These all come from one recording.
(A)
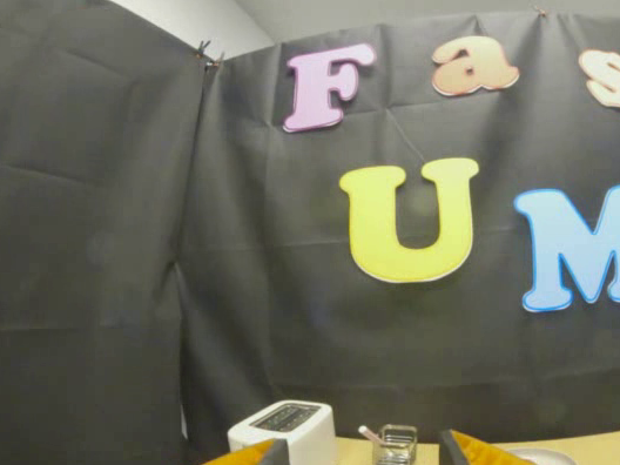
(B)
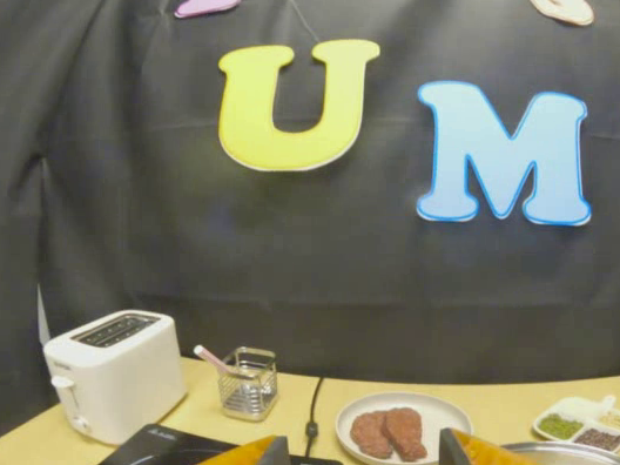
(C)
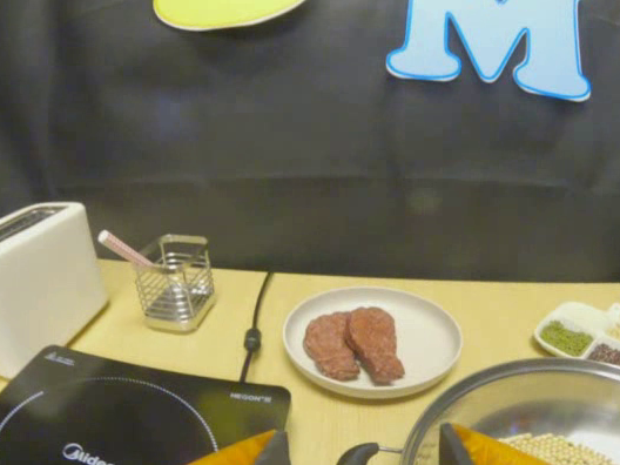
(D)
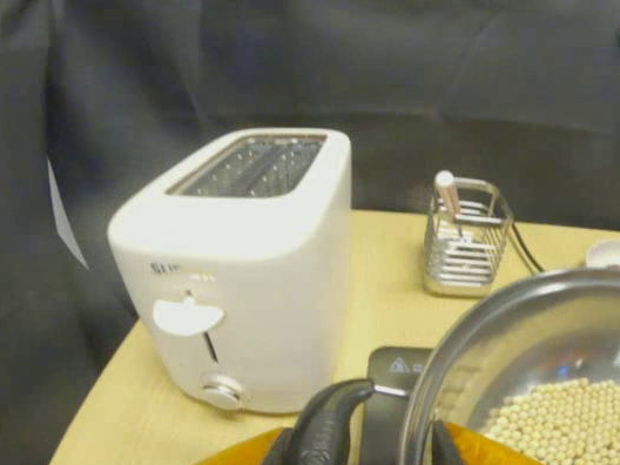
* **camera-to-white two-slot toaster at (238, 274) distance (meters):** 0.17
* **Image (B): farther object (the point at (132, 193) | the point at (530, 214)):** point at (132, 193)
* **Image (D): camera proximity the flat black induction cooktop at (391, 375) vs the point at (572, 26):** flat black induction cooktop at (391, 375)
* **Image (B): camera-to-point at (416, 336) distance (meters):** 0.71
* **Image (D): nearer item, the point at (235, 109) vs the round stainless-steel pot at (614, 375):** round stainless-steel pot at (614, 375)
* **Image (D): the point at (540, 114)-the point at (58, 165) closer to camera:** point at (540, 114)
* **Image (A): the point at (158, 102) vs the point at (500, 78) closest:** point at (500, 78)
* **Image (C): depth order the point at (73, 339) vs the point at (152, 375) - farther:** point at (73, 339)
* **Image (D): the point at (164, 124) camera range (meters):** 0.53
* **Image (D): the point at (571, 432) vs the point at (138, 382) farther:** point at (138, 382)
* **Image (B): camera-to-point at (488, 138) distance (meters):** 0.66
